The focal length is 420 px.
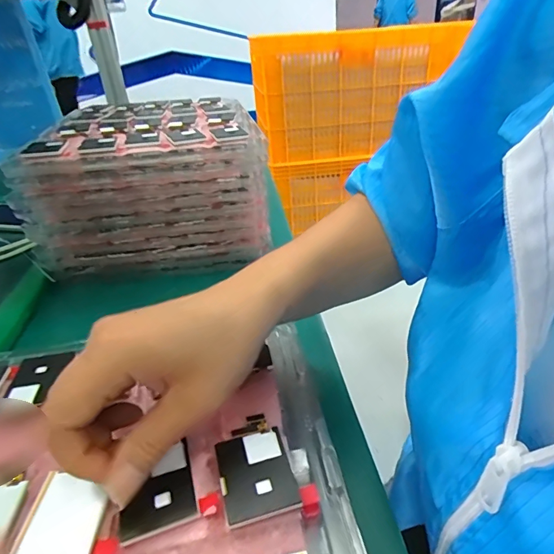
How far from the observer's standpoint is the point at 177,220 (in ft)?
1.589

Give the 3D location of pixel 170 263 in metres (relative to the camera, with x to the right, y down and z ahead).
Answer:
(-0.124, -0.015, 0.503)

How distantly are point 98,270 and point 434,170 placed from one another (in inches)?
15.43

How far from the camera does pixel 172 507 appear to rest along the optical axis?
197 millimetres

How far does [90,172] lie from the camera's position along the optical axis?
43.9 cm

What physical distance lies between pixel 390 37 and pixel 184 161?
1140 mm

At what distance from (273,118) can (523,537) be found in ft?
4.556

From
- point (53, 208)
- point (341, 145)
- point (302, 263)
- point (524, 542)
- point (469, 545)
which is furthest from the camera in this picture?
point (341, 145)

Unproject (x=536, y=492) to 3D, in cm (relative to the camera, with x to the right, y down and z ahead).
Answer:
(9.4, 7.8, 14.4)

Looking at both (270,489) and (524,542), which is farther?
(270,489)

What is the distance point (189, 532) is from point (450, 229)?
0.715 feet

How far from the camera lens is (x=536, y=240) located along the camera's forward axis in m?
0.132

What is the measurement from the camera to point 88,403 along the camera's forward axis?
0.617ft

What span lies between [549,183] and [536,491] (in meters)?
0.109

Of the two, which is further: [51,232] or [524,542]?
[51,232]

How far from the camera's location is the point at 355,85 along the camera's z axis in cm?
134.0

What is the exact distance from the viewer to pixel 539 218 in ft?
0.431

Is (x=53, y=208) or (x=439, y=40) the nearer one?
(x=53, y=208)

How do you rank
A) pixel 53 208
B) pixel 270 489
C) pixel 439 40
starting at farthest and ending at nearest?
pixel 439 40 → pixel 53 208 → pixel 270 489

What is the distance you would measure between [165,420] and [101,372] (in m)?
0.036

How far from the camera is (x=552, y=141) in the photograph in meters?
0.132

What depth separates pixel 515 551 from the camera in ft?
0.490

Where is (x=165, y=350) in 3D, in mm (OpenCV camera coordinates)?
(-52, 34, 200)
